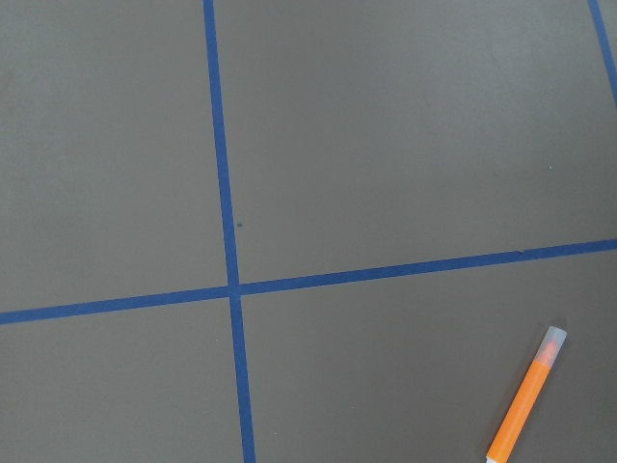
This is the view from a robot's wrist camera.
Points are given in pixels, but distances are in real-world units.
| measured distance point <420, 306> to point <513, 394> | 4.4 inches. |
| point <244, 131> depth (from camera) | 16.9 inches. |
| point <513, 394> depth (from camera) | 15.7 inches. |
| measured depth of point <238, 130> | 16.9 inches. |
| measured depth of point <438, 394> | 15.6 inches. |
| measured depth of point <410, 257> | 16.4 inches. |
